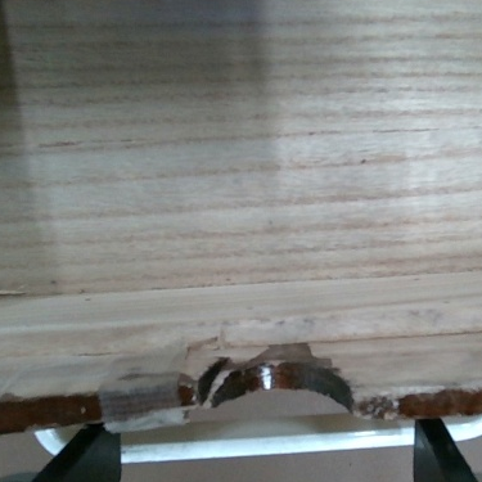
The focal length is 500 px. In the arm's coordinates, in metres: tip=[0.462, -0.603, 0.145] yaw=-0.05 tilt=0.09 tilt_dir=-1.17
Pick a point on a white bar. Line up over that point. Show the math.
White bar: at (316, 433)
Where the gripper would land: (268, 429)
Gap right in the picture ≈ 0.016 m
Gap up in the picture ≈ -0.002 m
Picture right, in the arm's axes = (cos(yaw), sin(yaw)) = (cos(-0.05), sin(-0.05)) = (0.999, -0.050)
Picture up, in the arm's axes = (-sin(yaw), cos(yaw)) = (0.050, 0.999)
Move = gap right · picture right + gap up · picture up = 0.016 · (0.999, -0.050) + (-0.002) · (0.050, 0.999) = (0.016, -0.003) m
Target = tip + move = (0.462, -0.603) + (0.016, -0.003) = (0.478, -0.606) m
Length of the move = √(0.016² + (-0.003)²) = 0.016 m
Already lined up (within 0.02 m)? 0.016 < 0.02, so yes
